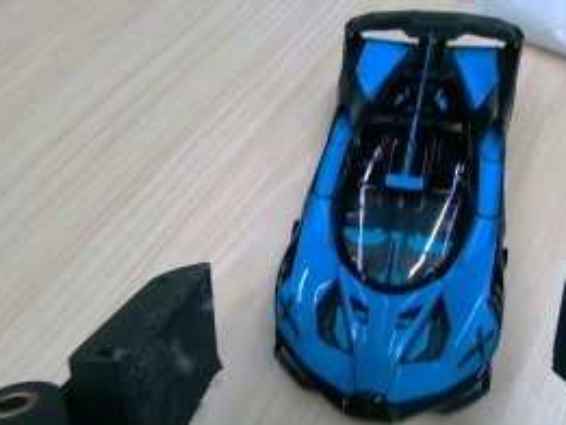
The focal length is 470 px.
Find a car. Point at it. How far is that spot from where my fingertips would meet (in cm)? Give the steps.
Where the fingertips would meet: pixel (385, 291), depth ≈ 11.4 cm
Car: pixel (391, 282), depth ≈ 14.0 cm
Forward = object depth - fingertip depth = 14.0 - 11.4 = 2.6 cm
Right of the fingertips ≈ 0.4 cm
Down from the fingertips ≈ -0.1 cm
Straight-line distance = √(forward² + right² + down²) = √(2.6² + 0.4² + (-0.1)²) = 2.6 cm
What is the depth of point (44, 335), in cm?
16.6
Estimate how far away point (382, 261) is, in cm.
14.3
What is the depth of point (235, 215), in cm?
18.5
